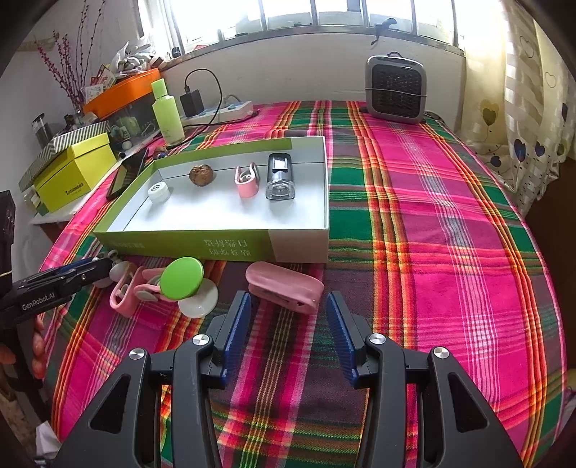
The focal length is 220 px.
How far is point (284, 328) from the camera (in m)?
0.131
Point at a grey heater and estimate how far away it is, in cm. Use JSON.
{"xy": [395, 80], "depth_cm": 27.9}
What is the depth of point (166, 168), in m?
0.273
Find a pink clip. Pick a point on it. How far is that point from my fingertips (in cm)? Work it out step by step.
Where the fingertips would meet: pixel (288, 302), depth ≈ 12.9 cm
Pink clip: pixel (297, 291), depth ≈ 12.6 cm
Ahead = object depth - fingertip depth = 12.6 - 12.9 = -0.3 cm
Right of the fingertips ≈ 0.5 cm
Down from the fingertips ≈ -0.8 cm
Total distance = √(ahead² + right² + down²) = √((-0.3)² + 0.5² + (-0.8)²) = 1.0 cm
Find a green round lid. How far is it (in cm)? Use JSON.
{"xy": [180, 280], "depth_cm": 13.0}
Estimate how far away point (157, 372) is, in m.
0.061
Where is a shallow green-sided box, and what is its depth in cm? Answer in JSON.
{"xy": [208, 221], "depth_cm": 20.6}
